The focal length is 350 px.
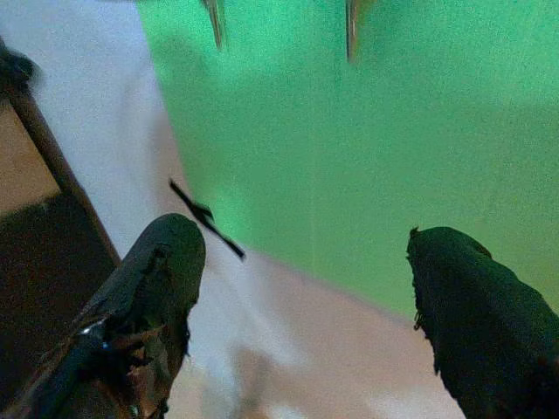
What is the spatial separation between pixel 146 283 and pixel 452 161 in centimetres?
20.2

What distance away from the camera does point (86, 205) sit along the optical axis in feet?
2.059

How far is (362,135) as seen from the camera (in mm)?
242

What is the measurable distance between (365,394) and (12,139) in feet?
2.053

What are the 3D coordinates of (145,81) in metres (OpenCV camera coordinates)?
(-0.137, -0.127, 0.357)

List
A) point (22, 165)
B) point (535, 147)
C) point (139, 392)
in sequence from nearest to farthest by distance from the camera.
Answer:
point (139, 392) → point (535, 147) → point (22, 165)

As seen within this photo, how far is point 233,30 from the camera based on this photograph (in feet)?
0.836

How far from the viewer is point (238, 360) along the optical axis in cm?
70.7

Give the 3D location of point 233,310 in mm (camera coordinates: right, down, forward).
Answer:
(-73, 165, 555)

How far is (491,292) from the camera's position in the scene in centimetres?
6.9

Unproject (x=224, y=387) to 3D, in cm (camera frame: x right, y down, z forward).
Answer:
(-13.1, 43.3, 83.5)

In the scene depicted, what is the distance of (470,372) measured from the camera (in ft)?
0.228

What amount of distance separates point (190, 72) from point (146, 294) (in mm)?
282

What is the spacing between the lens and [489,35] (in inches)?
6.68

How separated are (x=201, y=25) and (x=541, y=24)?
0.220 m

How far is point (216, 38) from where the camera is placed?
269mm

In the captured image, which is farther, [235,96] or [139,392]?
[235,96]

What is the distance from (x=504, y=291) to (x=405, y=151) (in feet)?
0.568

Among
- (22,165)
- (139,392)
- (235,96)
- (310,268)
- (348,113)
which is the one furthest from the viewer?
(22,165)

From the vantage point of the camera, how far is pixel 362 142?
24.4cm

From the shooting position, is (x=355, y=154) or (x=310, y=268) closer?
(x=355, y=154)

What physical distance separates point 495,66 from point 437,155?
0.194 ft

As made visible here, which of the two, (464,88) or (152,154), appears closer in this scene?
(464,88)
